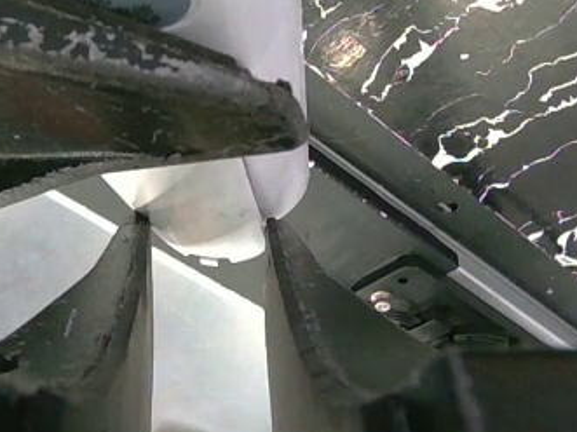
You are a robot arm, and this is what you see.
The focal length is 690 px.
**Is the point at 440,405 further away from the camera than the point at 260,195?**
no

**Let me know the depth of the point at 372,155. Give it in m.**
about 0.37 metres

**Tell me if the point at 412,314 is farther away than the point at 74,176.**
yes

